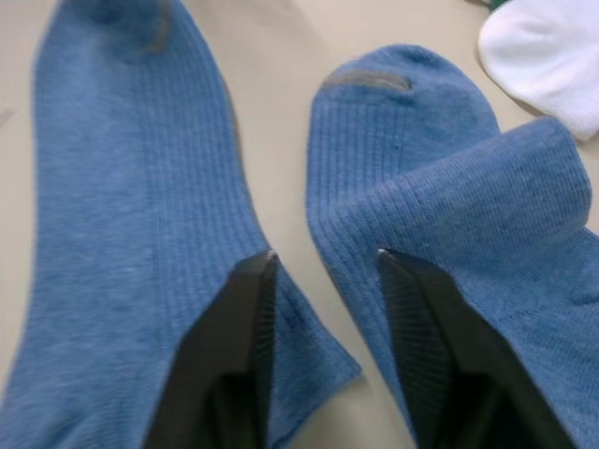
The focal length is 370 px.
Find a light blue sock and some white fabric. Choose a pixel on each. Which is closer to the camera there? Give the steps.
Light blue sock: pixel (146, 226), depth ≈ 12.1 cm
White fabric: pixel (537, 44), depth ≈ 16.4 cm
Comparison: 12.1 < 16.4
Answer: light blue sock
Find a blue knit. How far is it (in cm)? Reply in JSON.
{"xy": [415, 172], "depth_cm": 11.1}
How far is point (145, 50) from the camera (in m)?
0.158
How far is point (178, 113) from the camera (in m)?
0.143
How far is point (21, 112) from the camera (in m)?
0.148
